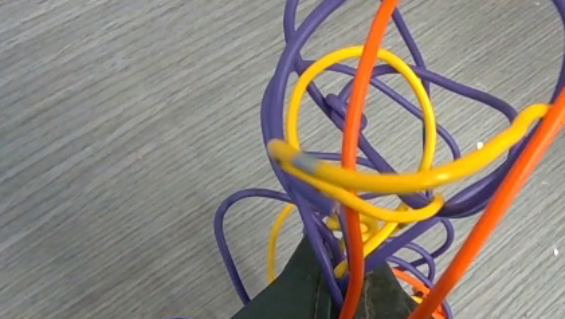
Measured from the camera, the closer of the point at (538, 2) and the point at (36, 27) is the point at (36, 27).
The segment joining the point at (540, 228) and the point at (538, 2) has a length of 11.3 cm.
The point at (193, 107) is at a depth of 24.0 cm.
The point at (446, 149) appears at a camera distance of 25.6 cm.
